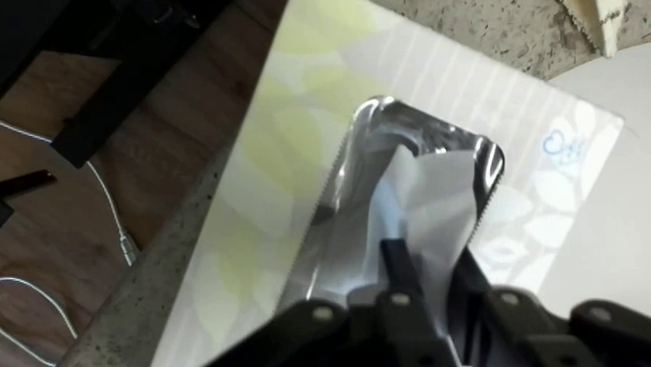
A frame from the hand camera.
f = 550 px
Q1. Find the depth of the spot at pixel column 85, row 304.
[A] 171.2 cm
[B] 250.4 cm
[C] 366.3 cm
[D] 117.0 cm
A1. [D]

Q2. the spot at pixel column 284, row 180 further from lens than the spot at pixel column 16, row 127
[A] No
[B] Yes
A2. [A]

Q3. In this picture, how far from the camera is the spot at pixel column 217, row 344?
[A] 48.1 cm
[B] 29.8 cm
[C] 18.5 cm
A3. [C]

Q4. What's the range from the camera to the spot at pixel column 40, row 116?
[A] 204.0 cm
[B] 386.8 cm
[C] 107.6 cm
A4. [C]

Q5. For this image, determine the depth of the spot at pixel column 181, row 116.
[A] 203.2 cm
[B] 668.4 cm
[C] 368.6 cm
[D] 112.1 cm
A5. [D]

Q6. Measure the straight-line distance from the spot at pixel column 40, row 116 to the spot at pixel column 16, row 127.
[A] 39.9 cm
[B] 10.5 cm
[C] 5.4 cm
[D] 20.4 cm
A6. [C]

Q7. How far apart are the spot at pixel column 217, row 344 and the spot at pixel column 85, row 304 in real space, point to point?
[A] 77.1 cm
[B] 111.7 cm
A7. [B]

